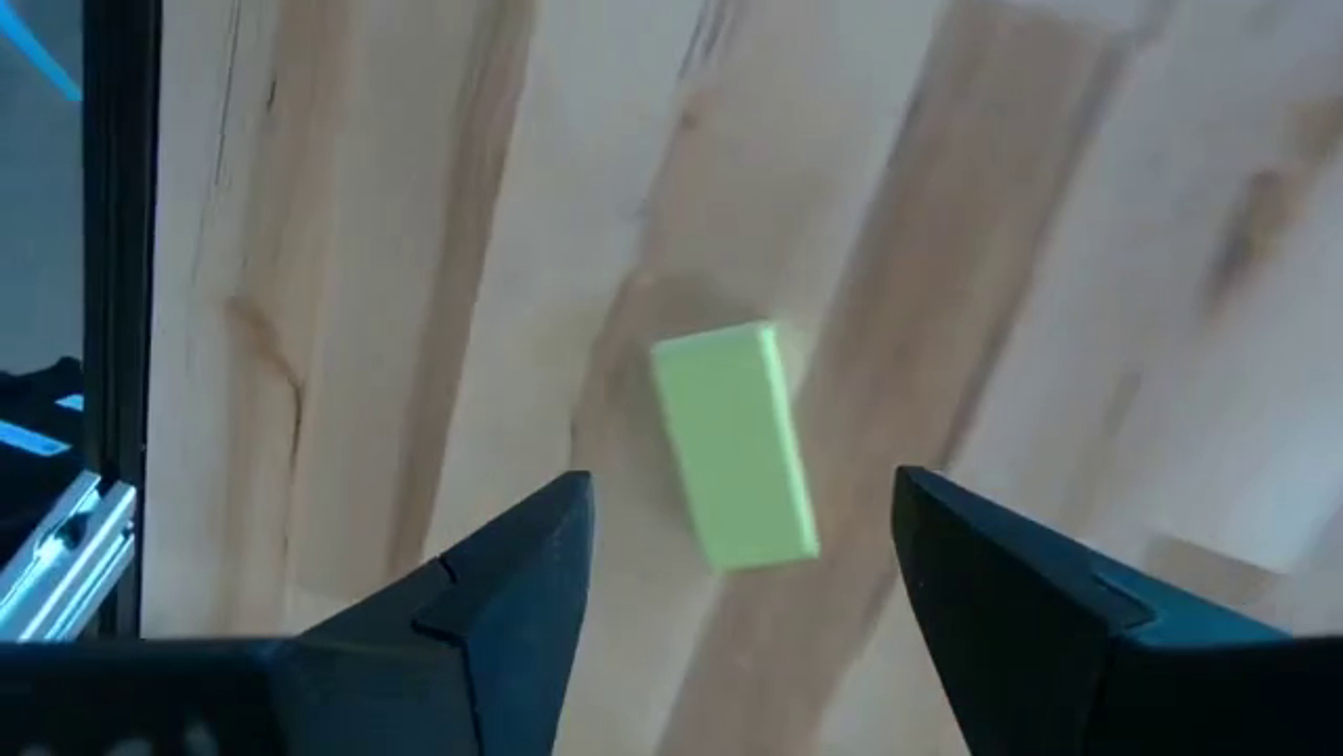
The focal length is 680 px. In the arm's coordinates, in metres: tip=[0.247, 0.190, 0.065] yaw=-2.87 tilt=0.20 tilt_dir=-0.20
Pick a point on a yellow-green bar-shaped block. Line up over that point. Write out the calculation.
Yellow-green bar-shaped block: pixel (733, 444)
Spot straight below the gripper: (773, 383)
Error right in the image ≈ -0.010 m
Error up in the image ≈ -0.017 m
Image right, in the arm's axes = (cos(yaw), sin(yaw)) = (cos(-2.87), sin(-2.87)) = (-0.963, -0.268)
Image up, in the arm's axes = (-sin(yaw), cos(yaw)) = (0.268, -0.963)
Move = error right · image right + error up · image up = -0.010 · (-0.963, -0.268) + (-0.017) · (0.268, -0.963) = (0.005, 0.019) m
New position = tip + move = (0.247, 0.190) + (0.005, 0.019) = (0.252, 0.209) m
Length of the move = √(0.005² + 0.019²) = 0.01965 m
Already lined up (within 0.02 m)? 0.01965 < 0.02, so yes
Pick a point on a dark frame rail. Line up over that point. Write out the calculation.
Dark frame rail: pixel (116, 316)
Spot straight below the gripper: (773, 383)
Error right in the image ≈ -0.190 m
Error up in the image ≈ 0.012 m
Image right, in the arm's axes = (cos(yaw), sin(yaw)) = (cos(-2.87), sin(-2.87)) = (-0.963, -0.268)
Image up, in the arm's axes = (-sin(yaw), cos(yaw)) = (0.268, -0.963)
Move = error right · image right + error up · image up = -0.190 · (-0.963, -0.268) + 0.012 · (0.268, -0.963) = (0.186, 0.039) m
New position = tip + move = (0.247, 0.190) + (0.186, 0.039) = (0.433, 0.229) m
Length of the move = √(0.186² + 0.039²) = 0.190 m
Already lined up (within 0.02 m)? 0.190 ≥ 0.02, so no
